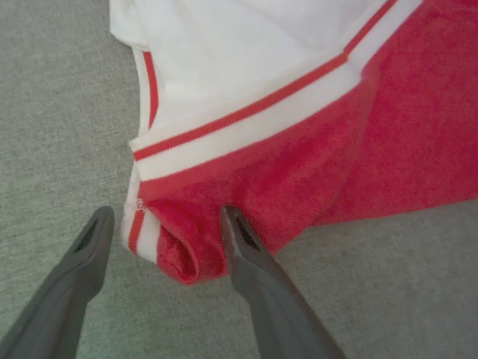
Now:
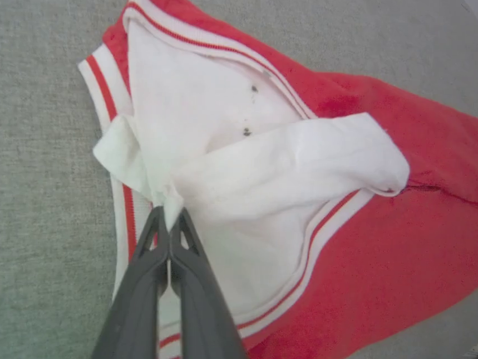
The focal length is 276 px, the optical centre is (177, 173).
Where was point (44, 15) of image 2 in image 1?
[81, 107]
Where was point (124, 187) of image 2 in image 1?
moved
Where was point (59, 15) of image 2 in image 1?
[94, 102]
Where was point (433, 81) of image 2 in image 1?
out of view
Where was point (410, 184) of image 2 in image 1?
out of view
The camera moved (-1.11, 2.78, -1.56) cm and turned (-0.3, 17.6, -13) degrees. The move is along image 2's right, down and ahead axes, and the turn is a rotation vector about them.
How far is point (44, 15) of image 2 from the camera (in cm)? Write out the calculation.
In image 1: (81, 107)
Lens distortion: small
Corrected for the turn = (81, 107) rotated by (0.3, -17.6, 13) degrees = (-6, 60)
Disparity in x = -6 − 44 = -50 px
Pixels from centre = -6 − 177 = -183 px
Depth = (focal length × move right − pixels from centre × move ahead) ÷ disparity = (276 × (-1.11) − (-183) × (-1.56)) ÷ (-50) = (-306.36 − 285.48) ÷ (-50) = -591.84 ÷ (-50) = 11.8 cm
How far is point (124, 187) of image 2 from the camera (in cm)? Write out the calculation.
In image 1: it moved, so can't triangulate
Estimated depth ≈ 11.5 cm
